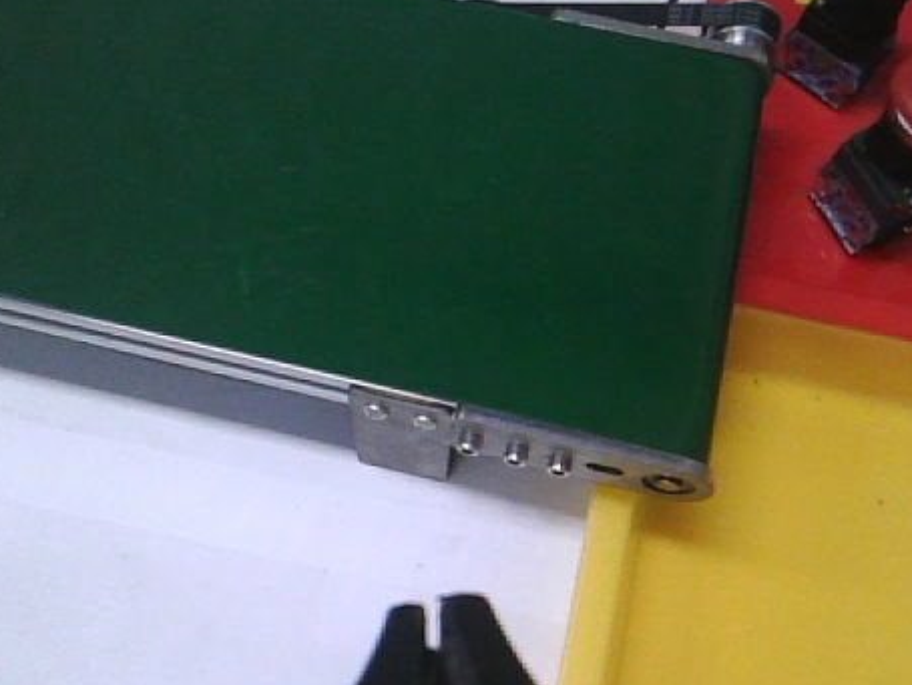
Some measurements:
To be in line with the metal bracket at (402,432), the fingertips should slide 13 millimeters left.
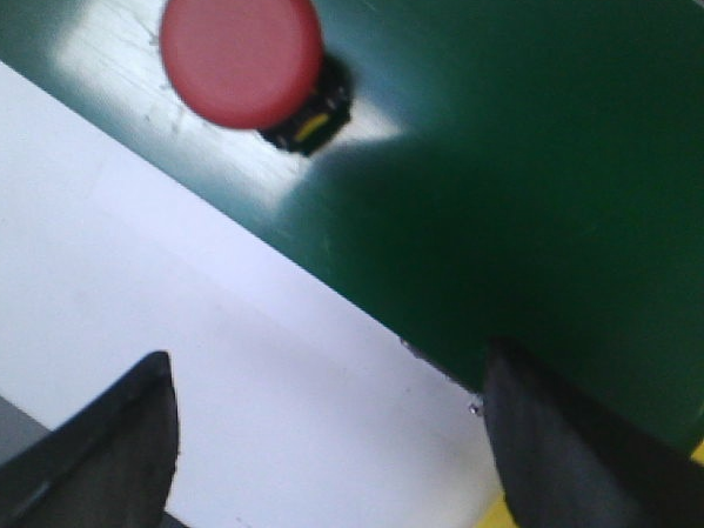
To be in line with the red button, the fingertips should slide 19 millimeters left.
